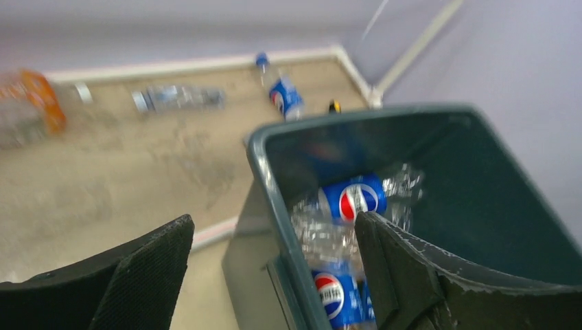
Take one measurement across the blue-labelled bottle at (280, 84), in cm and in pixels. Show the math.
Real size ~ 6.0 cm
Endpoints: (268, 93), (289, 79)
Size in the image = sqrt((289 - 268)**2 + (93 - 79)**2) = 25 px
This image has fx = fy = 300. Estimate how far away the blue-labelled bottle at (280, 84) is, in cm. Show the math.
Depth = focal length * real size / size in the image = 300 * 6.0 / 25 = 72.0 cm
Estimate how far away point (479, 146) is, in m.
0.362
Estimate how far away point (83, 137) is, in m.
0.514
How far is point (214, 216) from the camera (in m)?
0.535
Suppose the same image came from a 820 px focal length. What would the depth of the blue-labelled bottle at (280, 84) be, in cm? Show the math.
Depth = focal length * real size / size in the image = 820 * 6.0 / 25 = 196.8 cm
